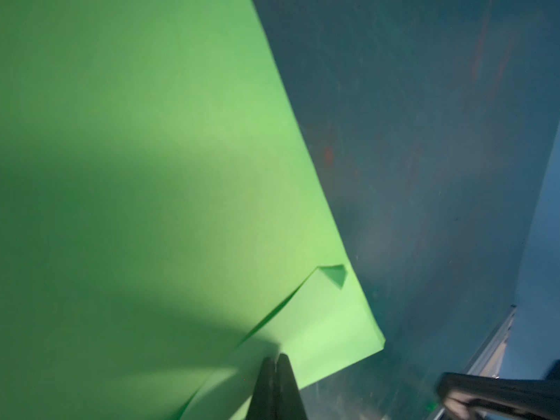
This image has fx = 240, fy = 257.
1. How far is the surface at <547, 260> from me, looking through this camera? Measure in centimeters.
38 centimeters.
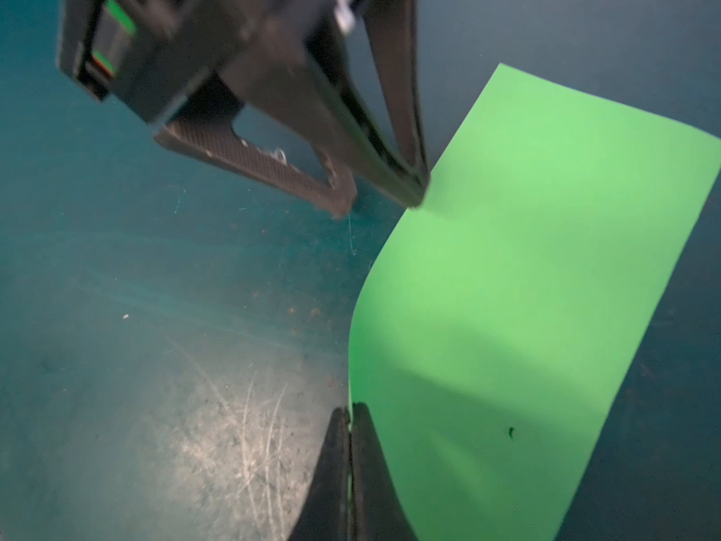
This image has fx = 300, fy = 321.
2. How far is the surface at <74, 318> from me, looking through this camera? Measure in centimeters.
17 centimeters.
